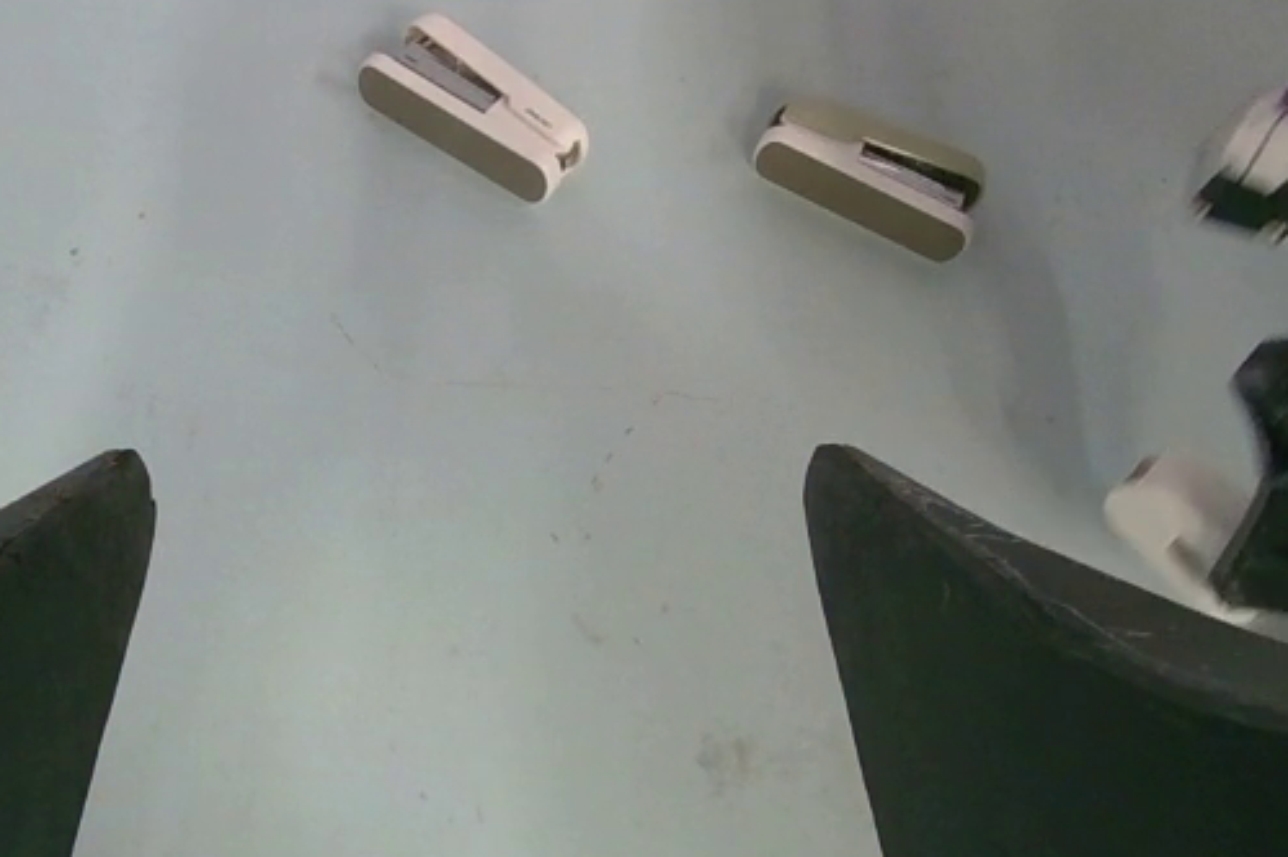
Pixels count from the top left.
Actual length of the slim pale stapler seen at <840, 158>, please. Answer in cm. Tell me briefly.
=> I'd say 9.9 centimeters.
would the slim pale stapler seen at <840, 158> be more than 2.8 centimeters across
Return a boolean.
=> true
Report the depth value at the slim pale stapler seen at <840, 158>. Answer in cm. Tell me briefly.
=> The depth is 50.9 centimeters.
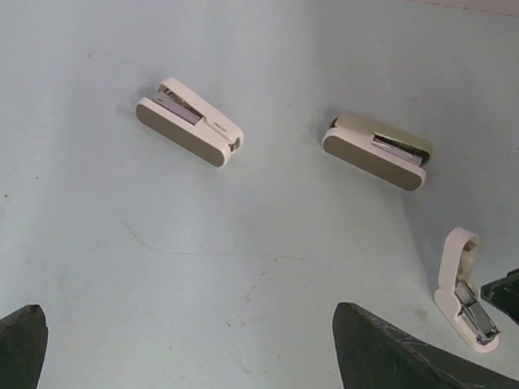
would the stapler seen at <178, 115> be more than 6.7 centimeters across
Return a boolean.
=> false
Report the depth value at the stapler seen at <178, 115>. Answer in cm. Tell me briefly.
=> The depth is 47.1 centimeters.
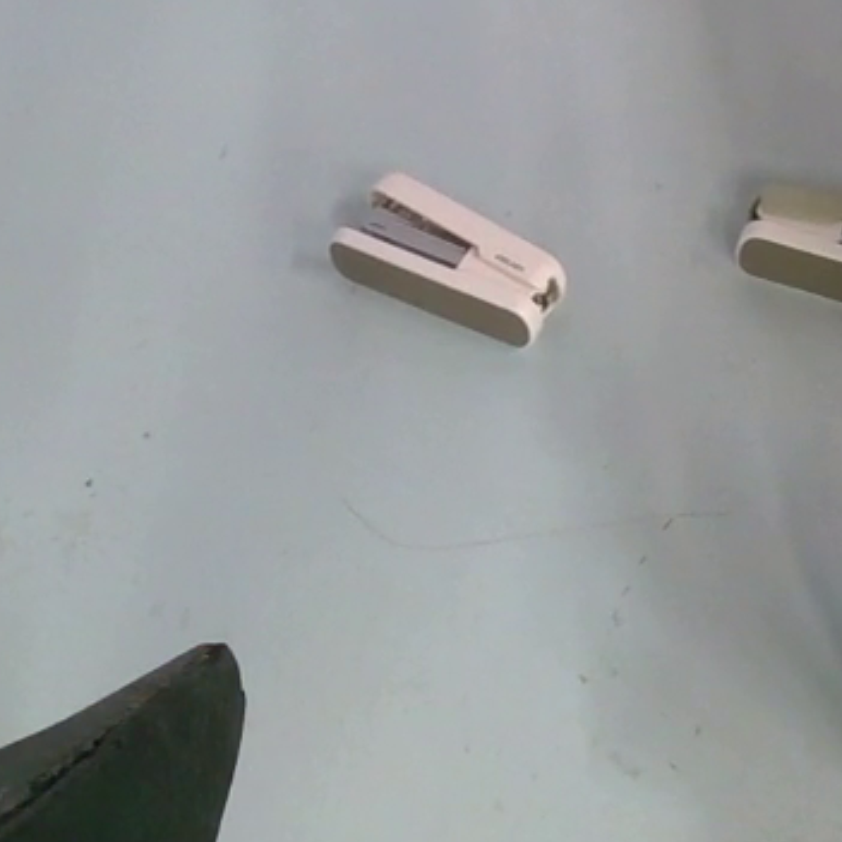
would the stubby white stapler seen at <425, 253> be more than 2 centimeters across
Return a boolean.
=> true
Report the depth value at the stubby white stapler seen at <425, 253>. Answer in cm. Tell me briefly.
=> The depth is 46.4 centimeters.
